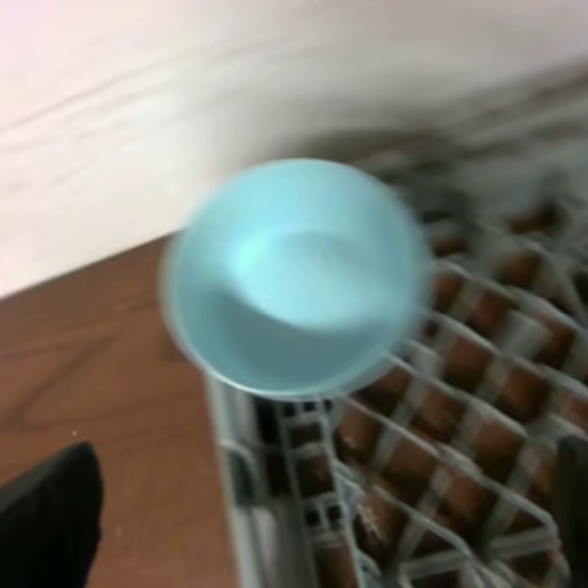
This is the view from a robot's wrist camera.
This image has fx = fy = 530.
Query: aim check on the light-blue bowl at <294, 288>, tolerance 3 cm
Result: no
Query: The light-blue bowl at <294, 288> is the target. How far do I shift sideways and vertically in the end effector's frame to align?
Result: 1.2 cm left, then 4.7 cm down
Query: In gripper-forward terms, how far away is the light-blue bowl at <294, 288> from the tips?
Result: 19.2 cm
